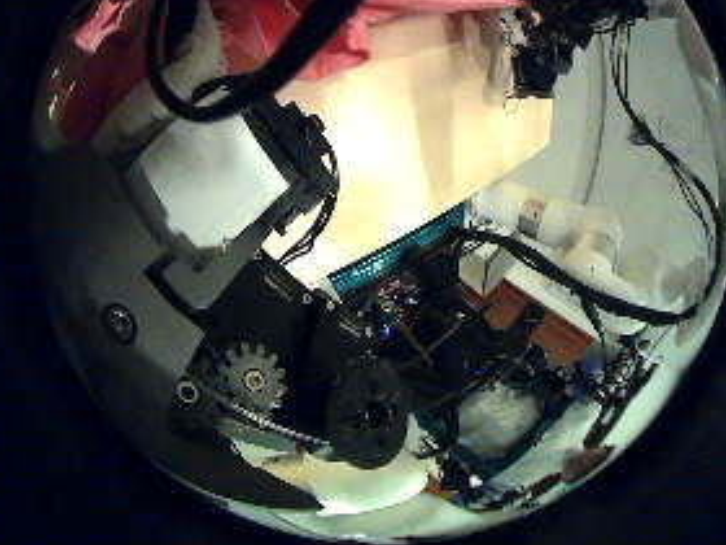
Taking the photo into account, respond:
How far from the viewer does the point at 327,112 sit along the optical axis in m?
0.140

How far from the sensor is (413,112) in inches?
6.60

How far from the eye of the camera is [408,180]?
0.752ft

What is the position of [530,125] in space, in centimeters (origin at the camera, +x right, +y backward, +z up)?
(40.6, -27.0, 29.9)

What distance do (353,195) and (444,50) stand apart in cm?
22.6

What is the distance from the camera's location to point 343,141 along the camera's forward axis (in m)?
0.165

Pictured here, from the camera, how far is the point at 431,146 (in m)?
0.208

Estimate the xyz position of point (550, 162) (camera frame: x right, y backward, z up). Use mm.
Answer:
(1023, -651, 467)

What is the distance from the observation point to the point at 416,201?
10.13 inches

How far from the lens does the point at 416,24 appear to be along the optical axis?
0.089 m

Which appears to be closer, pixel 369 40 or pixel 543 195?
pixel 369 40

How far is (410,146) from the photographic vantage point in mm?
197

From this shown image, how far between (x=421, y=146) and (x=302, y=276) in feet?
0.748

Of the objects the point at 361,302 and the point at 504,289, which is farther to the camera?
the point at 504,289

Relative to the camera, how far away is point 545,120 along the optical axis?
28.8 centimetres

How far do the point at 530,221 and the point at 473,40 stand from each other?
1.082ft

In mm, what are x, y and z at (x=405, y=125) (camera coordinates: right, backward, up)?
(49, -176, 163)

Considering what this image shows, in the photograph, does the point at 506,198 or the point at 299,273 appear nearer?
the point at 299,273

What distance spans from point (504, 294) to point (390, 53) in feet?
5.531

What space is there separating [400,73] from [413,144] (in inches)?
3.43

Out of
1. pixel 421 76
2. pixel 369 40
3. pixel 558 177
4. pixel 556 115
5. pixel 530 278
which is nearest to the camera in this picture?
pixel 369 40

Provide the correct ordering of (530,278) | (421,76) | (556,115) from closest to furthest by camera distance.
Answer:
(421,76)
(556,115)
(530,278)

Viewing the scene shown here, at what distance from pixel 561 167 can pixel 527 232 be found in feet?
2.923
